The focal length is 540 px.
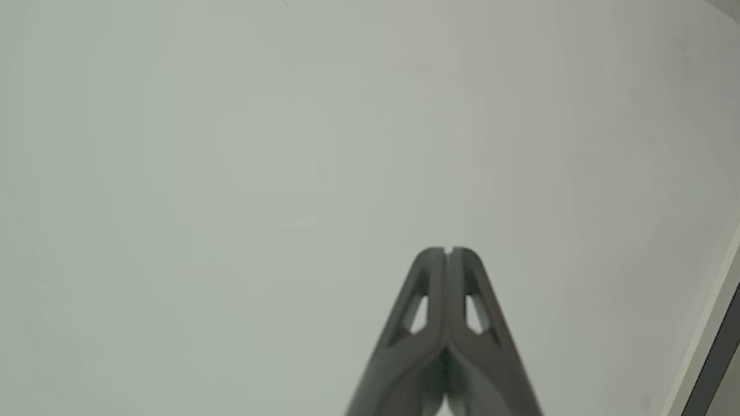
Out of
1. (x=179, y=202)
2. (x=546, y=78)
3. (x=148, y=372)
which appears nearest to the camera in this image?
(x=546, y=78)

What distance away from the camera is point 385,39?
1.750 ft

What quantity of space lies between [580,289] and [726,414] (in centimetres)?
31.9

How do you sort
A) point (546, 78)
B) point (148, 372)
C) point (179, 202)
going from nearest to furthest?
point (546, 78)
point (179, 202)
point (148, 372)

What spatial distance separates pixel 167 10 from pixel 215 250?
26.0 centimetres

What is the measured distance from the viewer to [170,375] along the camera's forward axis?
726 mm

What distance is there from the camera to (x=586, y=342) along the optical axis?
0.660m

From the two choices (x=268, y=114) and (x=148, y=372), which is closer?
(x=268, y=114)

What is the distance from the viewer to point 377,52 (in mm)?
539

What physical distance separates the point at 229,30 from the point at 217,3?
0.084 ft

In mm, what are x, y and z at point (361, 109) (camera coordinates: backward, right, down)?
(-563, -9, -103)

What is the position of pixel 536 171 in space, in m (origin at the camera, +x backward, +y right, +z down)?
(-0.573, 0.184, -0.042)

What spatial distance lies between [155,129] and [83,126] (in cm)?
7.4

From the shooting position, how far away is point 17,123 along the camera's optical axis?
0.599 meters

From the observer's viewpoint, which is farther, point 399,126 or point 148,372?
point 148,372

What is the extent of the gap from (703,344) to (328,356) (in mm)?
504

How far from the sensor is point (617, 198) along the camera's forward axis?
1.893 feet

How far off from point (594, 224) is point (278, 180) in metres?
0.366

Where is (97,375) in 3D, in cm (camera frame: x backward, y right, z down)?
(-73.4, -35.4, 21.9)

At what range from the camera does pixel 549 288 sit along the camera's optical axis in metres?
0.631

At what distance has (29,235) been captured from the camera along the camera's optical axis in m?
0.654

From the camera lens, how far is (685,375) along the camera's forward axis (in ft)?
2.187
